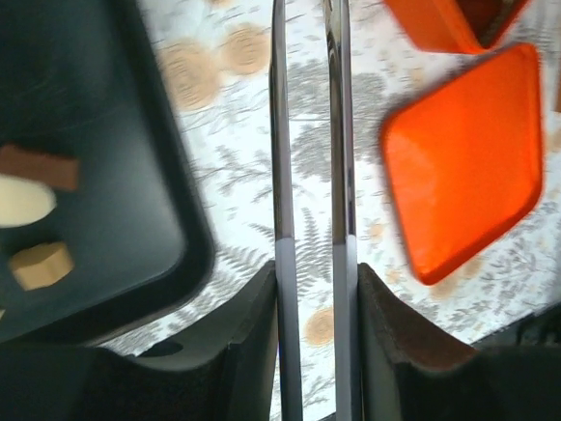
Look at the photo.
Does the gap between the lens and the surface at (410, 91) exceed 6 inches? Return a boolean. True
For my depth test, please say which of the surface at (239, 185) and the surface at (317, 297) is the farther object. Between the surface at (317, 297) and the surface at (239, 185), the one that lies farther from the camera is the surface at (317, 297).
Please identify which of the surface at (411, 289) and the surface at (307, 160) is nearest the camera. Of the surface at (411, 289) and the surface at (307, 160), the lower depth value goes to the surface at (307, 160).
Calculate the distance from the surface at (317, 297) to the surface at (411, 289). Taking depth into account, the surface at (317, 297) and the surface at (411, 289) are 4.4 inches apart.
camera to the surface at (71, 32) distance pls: The picture puts the surface at (71, 32) at a depth of 8.7 inches.
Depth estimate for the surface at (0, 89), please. The depth of the surface at (0, 89) is 8.6 inches.
